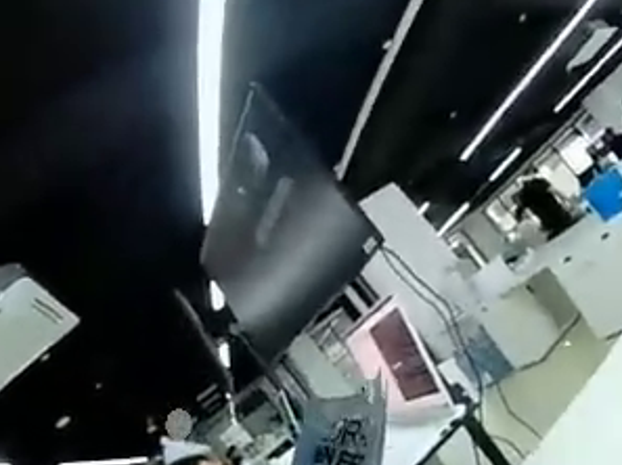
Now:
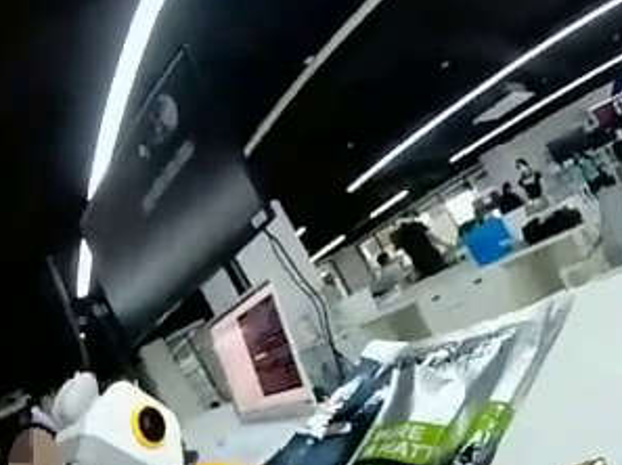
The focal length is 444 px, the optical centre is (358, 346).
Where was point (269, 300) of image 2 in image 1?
[396, 313]
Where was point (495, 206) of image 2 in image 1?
[609, 149]
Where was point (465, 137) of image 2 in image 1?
[563, 84]
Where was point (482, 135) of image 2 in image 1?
[578, 79]
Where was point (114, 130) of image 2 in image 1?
[213, 159]
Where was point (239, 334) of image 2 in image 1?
[374, 345]
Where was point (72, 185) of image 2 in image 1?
[188, 214]
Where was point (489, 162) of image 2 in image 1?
[592, 104]
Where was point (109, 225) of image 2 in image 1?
[227, 262]
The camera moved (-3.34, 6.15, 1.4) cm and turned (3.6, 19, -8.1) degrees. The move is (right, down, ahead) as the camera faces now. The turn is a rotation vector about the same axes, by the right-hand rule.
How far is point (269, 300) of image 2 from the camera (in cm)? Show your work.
Match in image 1: (396, 313)
Lens distortion: small
With the camera's turn undone = (396, 313) rotated by (-3.6, -19, 8.1) degrees = (249, 336)
Shift in y = 336 − 300 = 36 px
Pixels from centre = 336 − 346 = -10 px
Depth = (focal length × move down − pixels from centre × move ahead) ÷ shift = (444 × 6.15 − (-10) × 1.4) ÷ 36 = (2730.6 − (-14)) ÷ 36 = 2744.6 ÷ 36 = 76.2 cm
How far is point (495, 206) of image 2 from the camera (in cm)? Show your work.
Match in image 1: (609, 149)
Lens distortion: too large to triangulate
Estimated depth ≈ 498.7 cm
